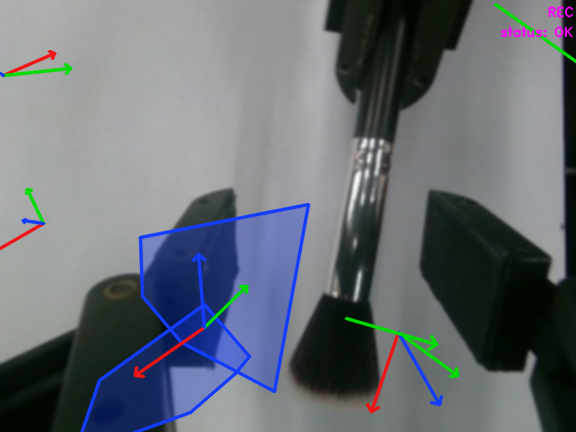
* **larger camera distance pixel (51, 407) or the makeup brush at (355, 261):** the makeup brush at (355, 261)
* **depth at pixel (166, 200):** 171 mm
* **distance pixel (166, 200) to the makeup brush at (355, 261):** 98 mm
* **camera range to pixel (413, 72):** 109 mm
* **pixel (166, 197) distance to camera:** 172 mm
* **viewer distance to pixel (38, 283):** 165 mm
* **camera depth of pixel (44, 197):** 168 mm
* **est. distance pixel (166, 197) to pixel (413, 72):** 113 mm
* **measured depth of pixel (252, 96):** 177 mm
